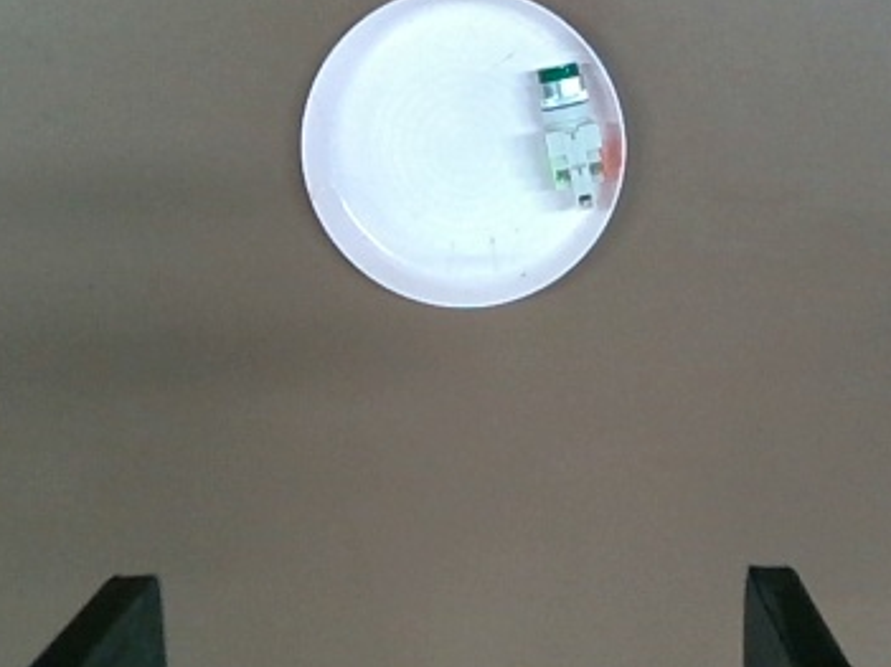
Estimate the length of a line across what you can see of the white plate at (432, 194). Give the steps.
True size: about 18.6 cm
Opposite edges: (303, 147), (625, 147)
Apparent size = 625 - 303 = 322 px
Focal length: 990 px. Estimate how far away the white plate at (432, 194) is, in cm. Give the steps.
Depth = focal length * true size / apparent size = 990 * 18.6 / 322 = 57.2 cm
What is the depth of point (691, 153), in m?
0.582
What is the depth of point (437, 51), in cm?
56.4
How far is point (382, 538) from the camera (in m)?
0.624
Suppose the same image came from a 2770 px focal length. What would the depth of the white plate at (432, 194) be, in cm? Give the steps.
Depth = focal length * true size / apparent size = 2770 * 18.6 / 322 = 160.0 cm
